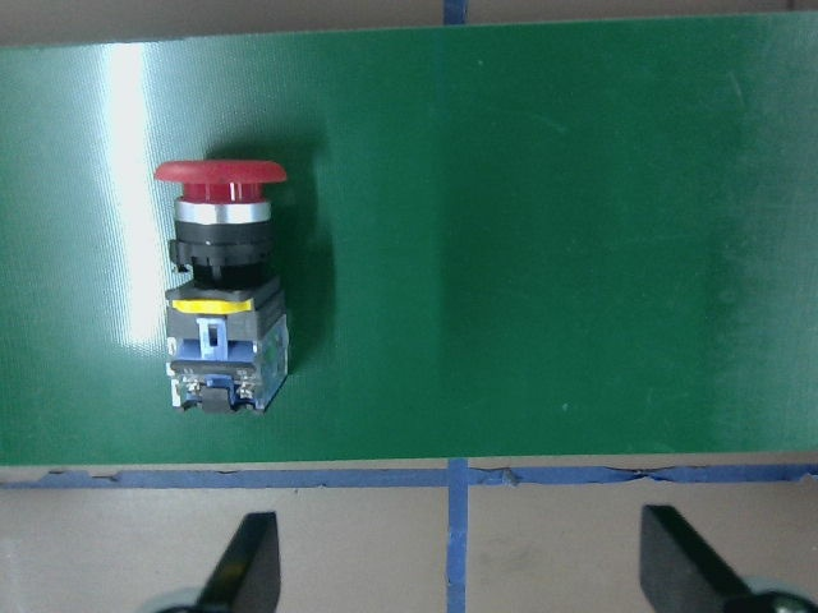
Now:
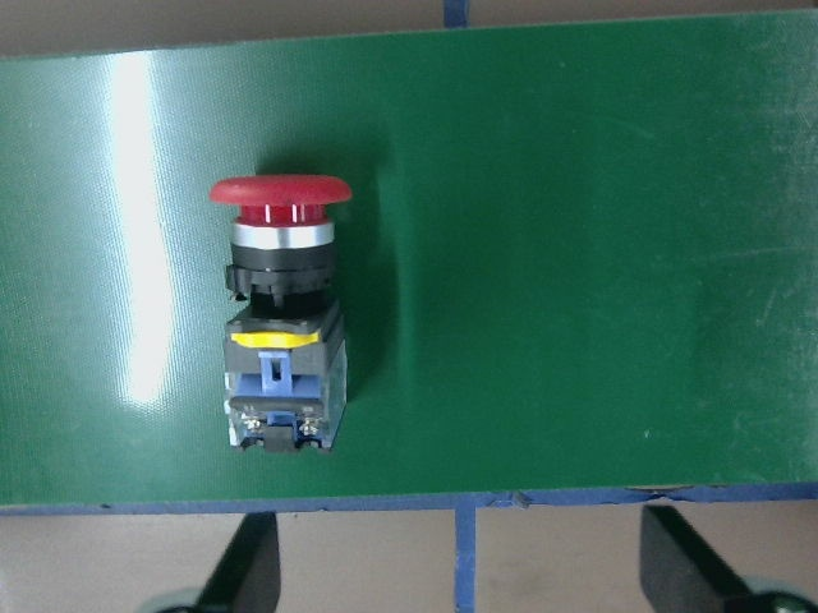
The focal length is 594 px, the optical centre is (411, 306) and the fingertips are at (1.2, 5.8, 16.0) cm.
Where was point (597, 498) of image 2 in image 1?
[583, 478]
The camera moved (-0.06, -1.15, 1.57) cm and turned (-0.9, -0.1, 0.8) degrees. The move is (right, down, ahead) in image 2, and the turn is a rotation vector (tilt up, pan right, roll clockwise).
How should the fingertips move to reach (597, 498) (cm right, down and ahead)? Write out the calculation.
Same point in image 1: (583, 478)
Lens distortion: small
Corrected for the turn = (583, 478) rotated by (0.9, 0.1, -0.8) degrees = (586, 466)
Parallax in y = 466 − 498 = -32 px
Pixels from centre = 466 − 306 = 160 px
Depth = (focal length × move down − pixels from centre × move ahead) ÷ parallax = (594 × (-1.15) − 160 × 1.57) ÷ (-32) = (-683.1 − 251.2) ÷ (-32) = -934.3 ÷ (-32) = 29.2 cm
Right of the camera = (x − centre x) × depth ÷ focal length = (597 − 411) × 29.2 ÷ 594 = 9.1 cm
Down from the camera = (y − centre y) × depth ÷ focal length = (498 − 306) × 29.2 ÷ 594 = 9.4 cm
Offset = (right, down, depth) − fingertips = (9.1, 9.4, 29.2) − (1.2, 5.8, 16.0) = (7.9, 3.6, 13.2) cm
If I closed now, would that point be between the fingertips? no
